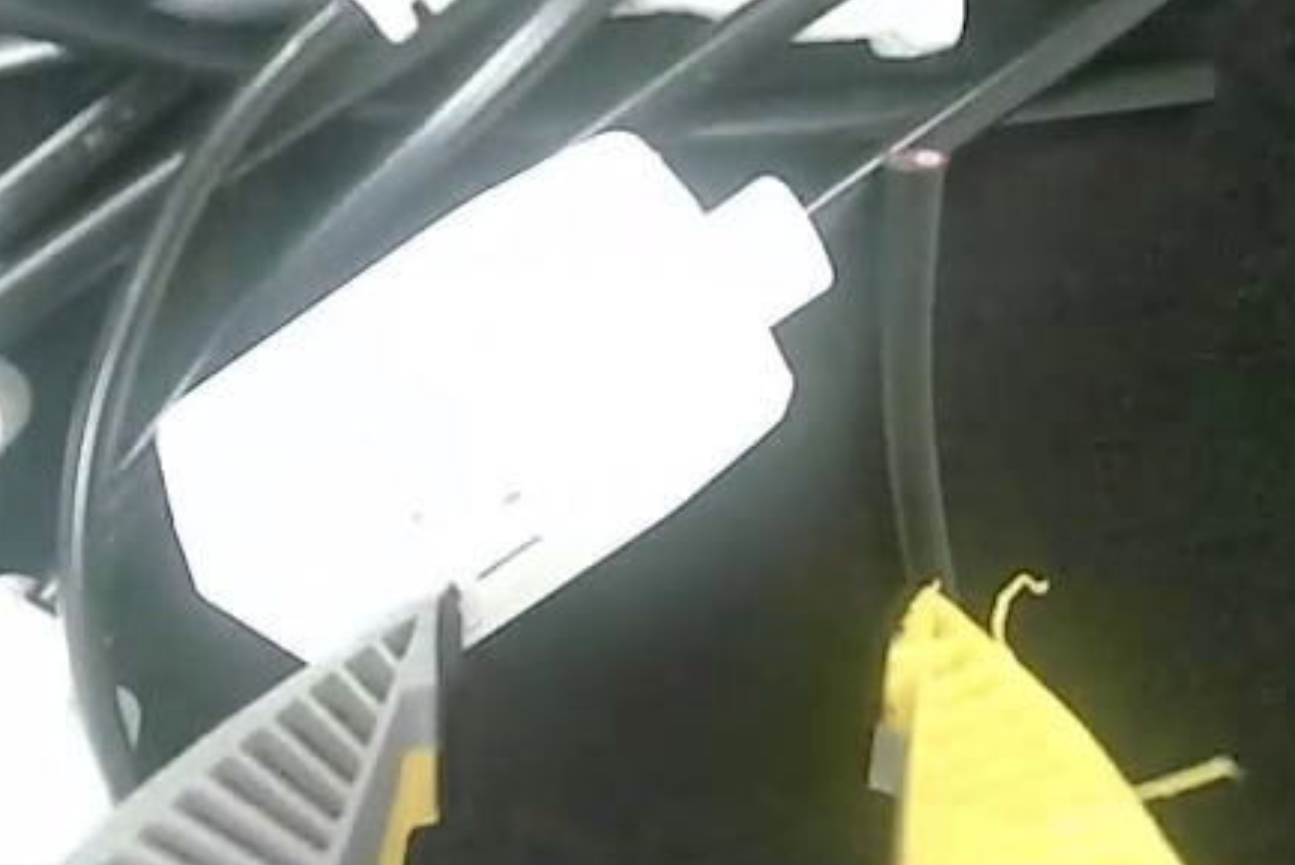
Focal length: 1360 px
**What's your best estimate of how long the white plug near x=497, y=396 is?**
6.0cm

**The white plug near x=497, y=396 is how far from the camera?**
11.1cm

